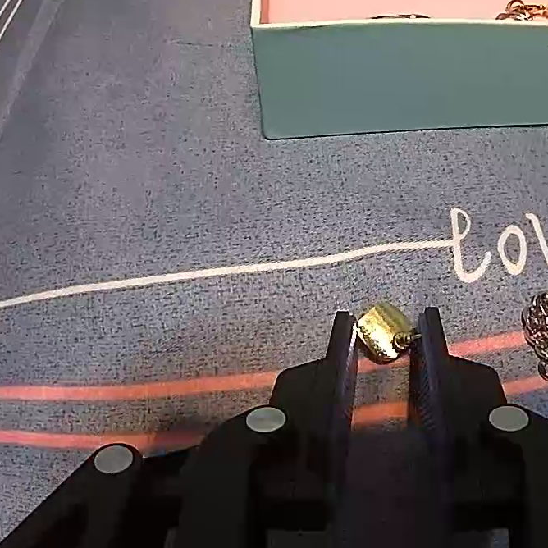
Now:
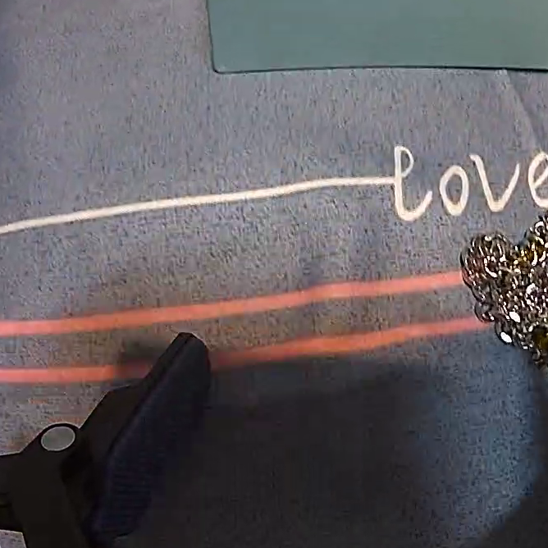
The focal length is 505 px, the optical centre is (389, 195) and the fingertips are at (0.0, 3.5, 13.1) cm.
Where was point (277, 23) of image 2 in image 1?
[327, 87]
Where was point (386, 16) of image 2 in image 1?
[434, 77]
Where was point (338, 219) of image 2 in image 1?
[398, 284]
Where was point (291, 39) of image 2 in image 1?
[341, 104]
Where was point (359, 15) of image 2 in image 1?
[408, 77]
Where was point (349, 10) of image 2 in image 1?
[397, 72]
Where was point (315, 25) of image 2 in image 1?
[364, 89]
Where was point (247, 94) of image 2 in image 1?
[298, 160]
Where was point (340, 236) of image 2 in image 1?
[400, 302]
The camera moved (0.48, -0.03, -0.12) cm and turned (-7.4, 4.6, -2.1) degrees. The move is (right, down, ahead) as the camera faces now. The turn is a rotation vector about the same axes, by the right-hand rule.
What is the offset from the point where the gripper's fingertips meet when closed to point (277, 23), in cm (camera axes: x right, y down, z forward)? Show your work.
Same point in image 1: (327, 87)
Lens distortion: too large to triangulate
Depth by eye ≈ 14.7 cm
Right of the camera ≈ -3.4 cm
Down from the camera ≈ -5.3 cm
Offset = (right, down, depth) − fingertips = (-3.4, -5.3, 14.7) − (0.0, 3.5, 13.1) = (-3.4, -8.8, 1.6) cm
Between the fingers? no
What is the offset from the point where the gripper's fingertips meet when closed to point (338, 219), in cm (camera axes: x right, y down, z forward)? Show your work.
Same point in image 1: (398, 284)
Lens distortion: small
With the camera's turn undone = (398, 284) rotated by (7.4, -4.6, 2.1) degrees = (355, 218)
Disparity in x = 355 − 338 = 17 px
Pixels from centre = 355 − 389 = -34 px
Depth = (focal length × move right − pixels from centre × move ahead) ÷ disparity = (505 × 0.48 − (-34) × (-0.12)) ÷ 17 = (242.4 − 4.08) ÷ 17 = 238.32 ÷ 17 = 14.0 cm
Right of the camera = (x − centre x) × depth ÷ focal length = (338 − 389) × 14.0 ÷ 505 = -1.4 cm
Down from the camera = (y − centre y) × depth ÷ focal length = (219 − 195) × 14.0 ÷ 505 = 0.7 cm
Offset = (right, down, depth) − fingertips = (-1.4, 0.7, 14.0) − (0.0, 3.5, 13.1) = (-1.4, -2.8, 0.9) cm
Between the fingers? no
